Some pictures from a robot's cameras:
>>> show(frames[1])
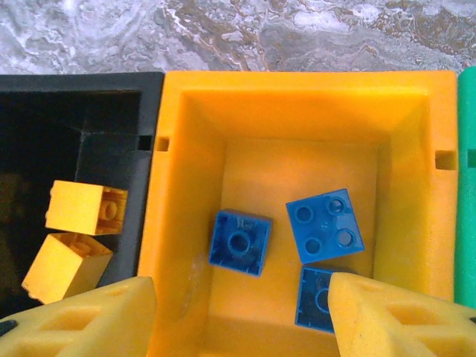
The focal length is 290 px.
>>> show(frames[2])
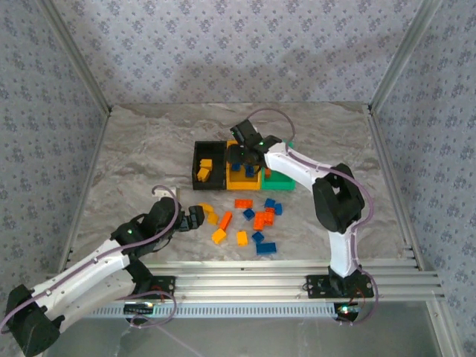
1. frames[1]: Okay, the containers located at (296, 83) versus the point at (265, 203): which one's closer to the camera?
the containers located at (296, 83)
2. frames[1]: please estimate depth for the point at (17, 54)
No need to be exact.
262 mm
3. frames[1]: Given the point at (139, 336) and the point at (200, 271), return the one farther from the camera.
the point at (200, 271)
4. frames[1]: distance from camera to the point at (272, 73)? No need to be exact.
123 mm
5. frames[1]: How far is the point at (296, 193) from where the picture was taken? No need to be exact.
187 mm
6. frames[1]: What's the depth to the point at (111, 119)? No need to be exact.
189 mm
